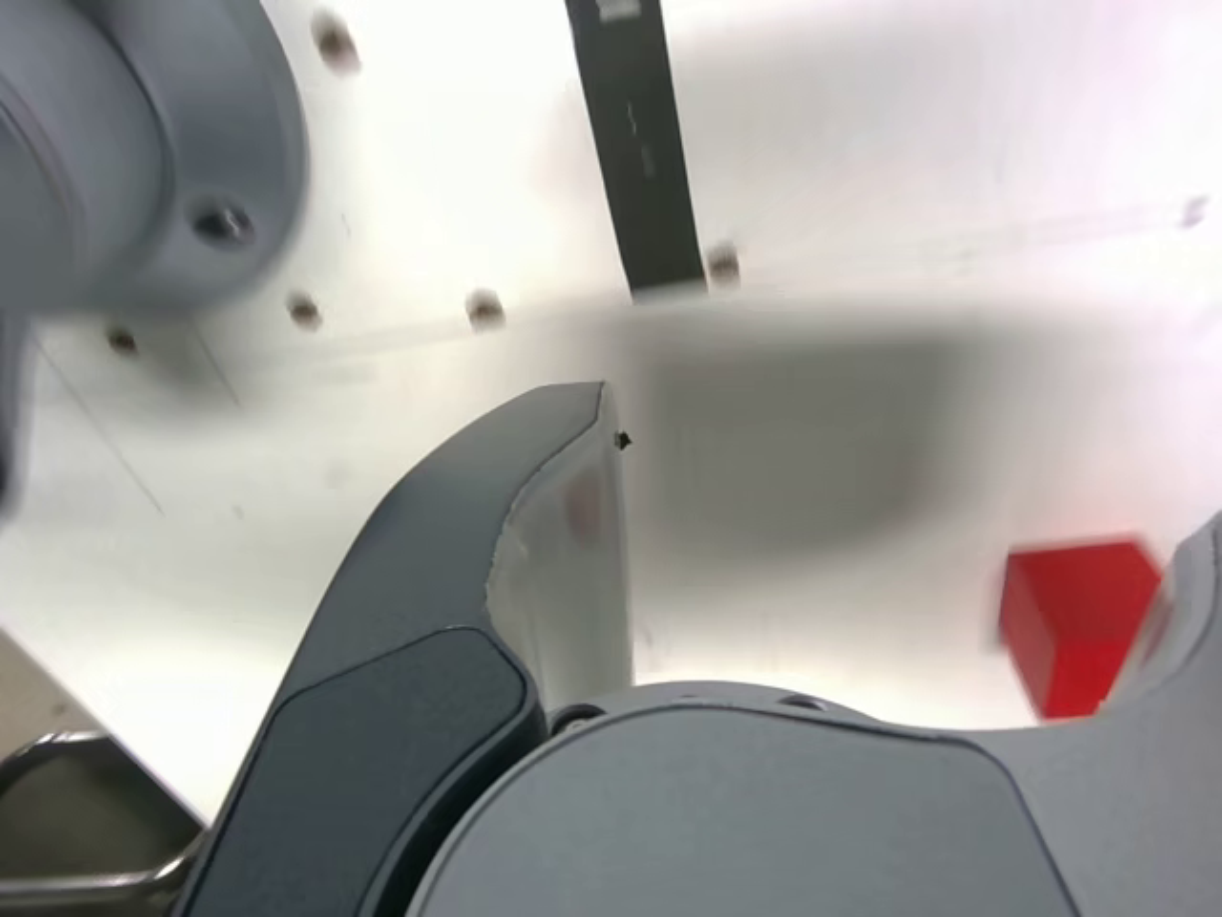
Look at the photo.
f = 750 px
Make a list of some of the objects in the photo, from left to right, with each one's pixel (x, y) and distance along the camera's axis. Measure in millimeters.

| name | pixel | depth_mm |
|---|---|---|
| black strip | [619, 44] | 162 |
| red cube | [1070, 618] | 218 |

